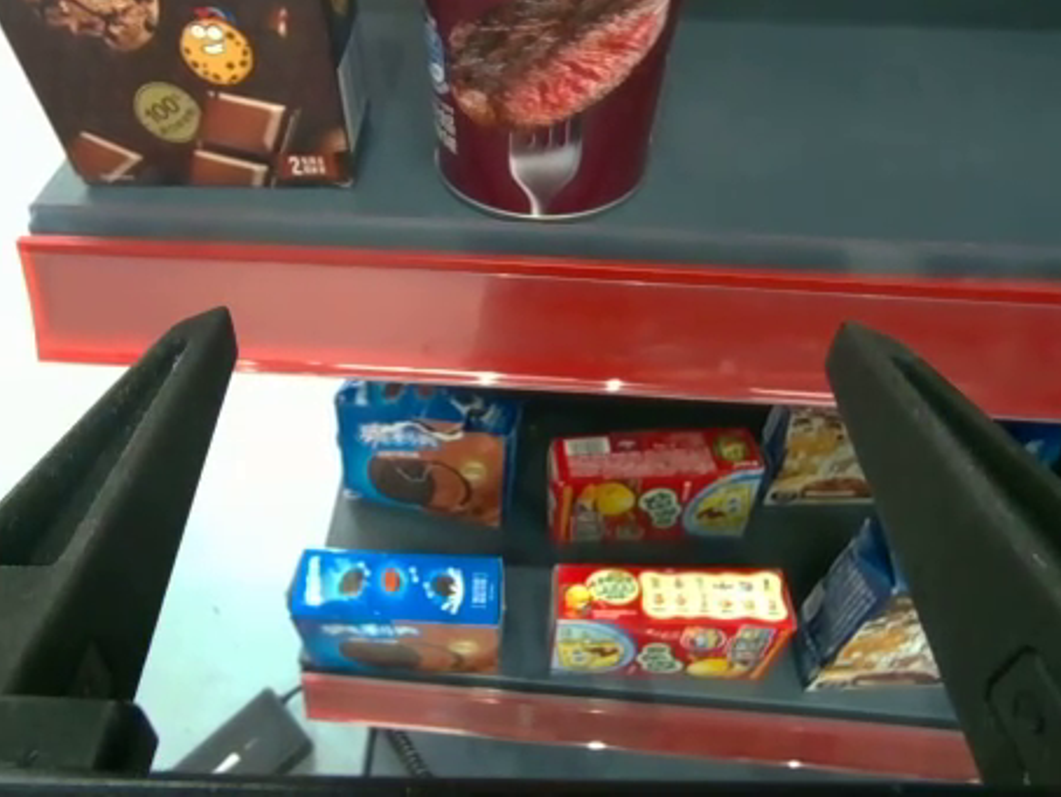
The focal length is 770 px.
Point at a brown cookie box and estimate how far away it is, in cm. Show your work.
Pixel: (178, 61)
Opposite edges: (24, 71), (340, 71)
Apparent size = 340 - 24 = 316 px
Physical size ≈ 8.9 cm
Distance = focal length · physical size / apparent size = 770 · 8.9 / 316 = 21.7 cm
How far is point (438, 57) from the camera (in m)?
0.201
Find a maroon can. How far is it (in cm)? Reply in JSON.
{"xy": [552, 73], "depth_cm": 18.9}
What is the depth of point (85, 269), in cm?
22.9
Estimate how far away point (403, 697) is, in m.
0.534
